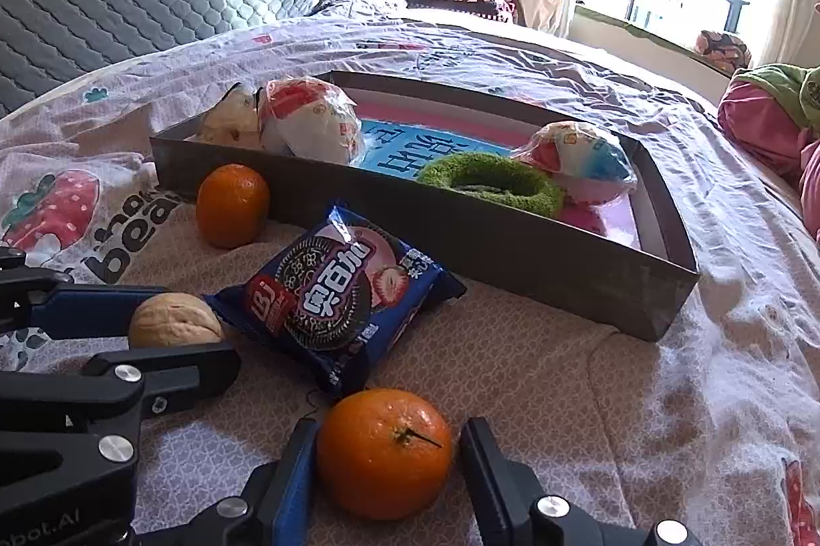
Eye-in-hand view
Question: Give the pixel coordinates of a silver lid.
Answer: I'd need a view that shows the silver lid, and this one doesn't.

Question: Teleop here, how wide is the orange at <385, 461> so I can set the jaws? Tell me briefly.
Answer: The orange at <385, 461> is roughly 0.036 metres across.

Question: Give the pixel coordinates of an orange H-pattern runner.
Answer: This photo doesn't show any orange H-pattern runner.

